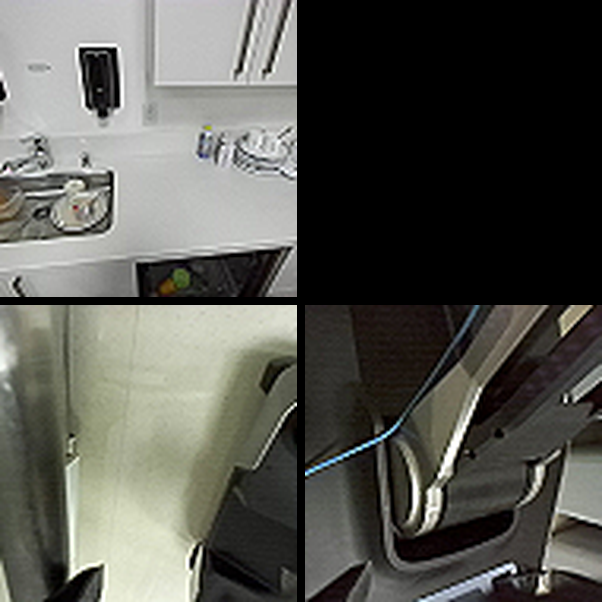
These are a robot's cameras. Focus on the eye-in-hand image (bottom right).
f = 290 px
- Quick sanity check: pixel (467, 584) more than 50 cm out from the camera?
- No
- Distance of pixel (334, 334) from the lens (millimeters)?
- 314 mm.
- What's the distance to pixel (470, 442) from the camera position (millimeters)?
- 248 mm from the camera.
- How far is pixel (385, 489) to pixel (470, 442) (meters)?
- 0.108 m or so.
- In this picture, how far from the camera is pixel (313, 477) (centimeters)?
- The depth is 28.4 cm.
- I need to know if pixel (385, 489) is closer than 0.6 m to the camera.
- Yes
